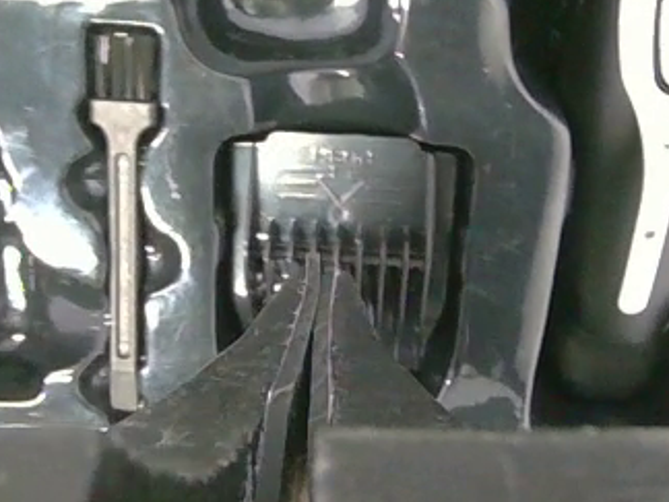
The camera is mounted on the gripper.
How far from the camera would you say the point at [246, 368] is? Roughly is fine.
approx. 10 centimeters
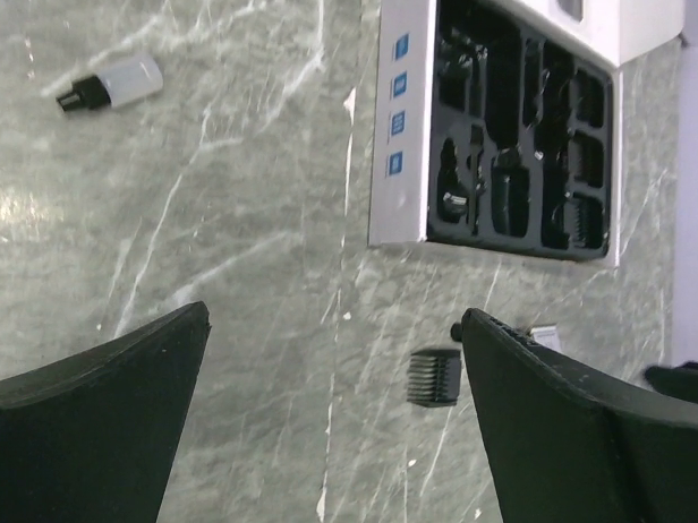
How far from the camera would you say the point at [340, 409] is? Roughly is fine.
approx. 33 centimeters
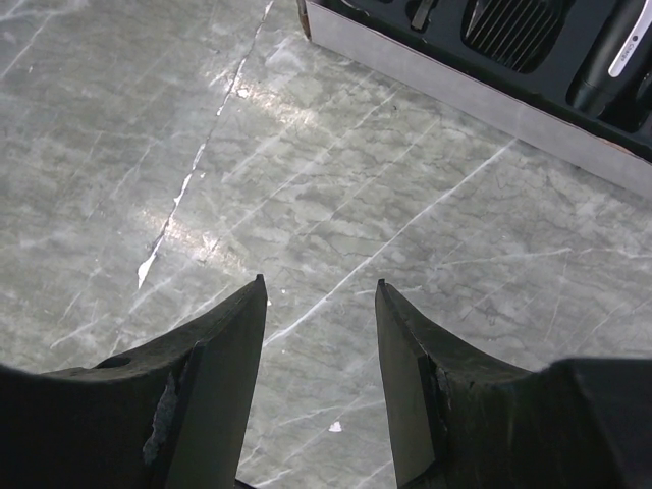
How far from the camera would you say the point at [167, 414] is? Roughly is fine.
approx. 7 centimeters
